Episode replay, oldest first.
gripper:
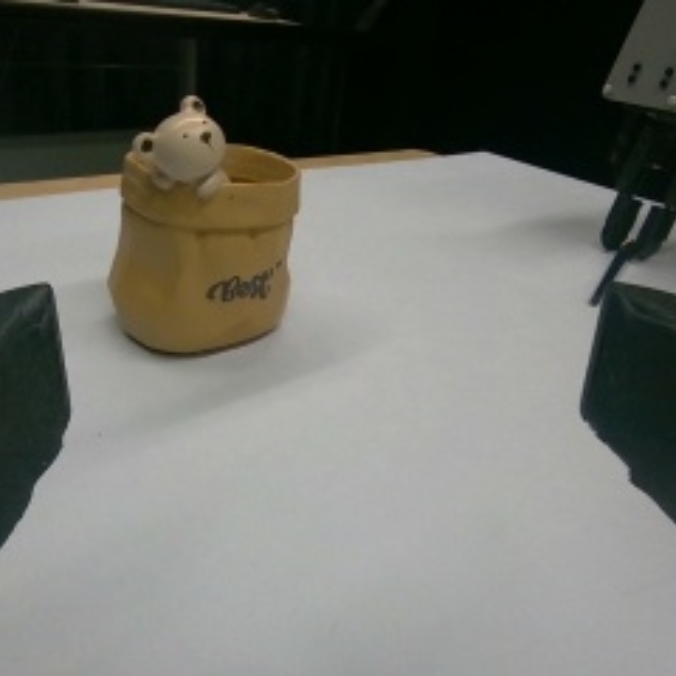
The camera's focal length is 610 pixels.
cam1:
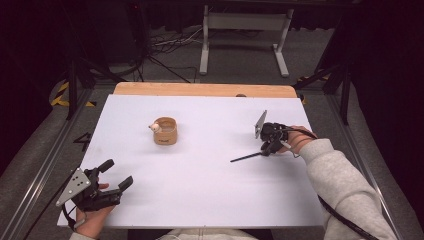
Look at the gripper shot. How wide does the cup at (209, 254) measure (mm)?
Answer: Roughly 72 millimetres.
